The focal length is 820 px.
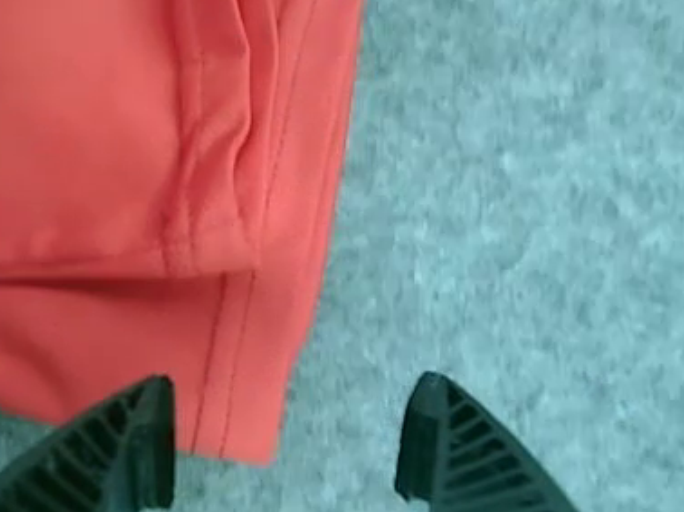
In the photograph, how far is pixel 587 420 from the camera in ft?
0.65

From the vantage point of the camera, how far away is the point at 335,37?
0.610ft

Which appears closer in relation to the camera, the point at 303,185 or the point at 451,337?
the point at 303,185

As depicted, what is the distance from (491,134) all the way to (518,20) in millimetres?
32

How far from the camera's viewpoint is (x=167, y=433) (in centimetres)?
11.4

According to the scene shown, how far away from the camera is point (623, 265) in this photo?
207mm

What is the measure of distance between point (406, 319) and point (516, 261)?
0.100 ft

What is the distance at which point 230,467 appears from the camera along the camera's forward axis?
191 millimetres

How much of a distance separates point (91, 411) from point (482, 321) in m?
0.12

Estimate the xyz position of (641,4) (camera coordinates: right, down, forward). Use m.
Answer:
(0.076, -0.064, 0.220)

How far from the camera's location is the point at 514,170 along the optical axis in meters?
0.21

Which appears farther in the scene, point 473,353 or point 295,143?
point 473,353

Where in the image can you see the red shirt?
[9, 147]

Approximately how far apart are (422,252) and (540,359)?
37 mm

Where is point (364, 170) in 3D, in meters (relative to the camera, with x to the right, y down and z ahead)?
(0.006, -0.021, 0.206)

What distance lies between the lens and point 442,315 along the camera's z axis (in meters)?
0.20

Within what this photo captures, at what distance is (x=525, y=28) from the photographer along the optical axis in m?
0.22
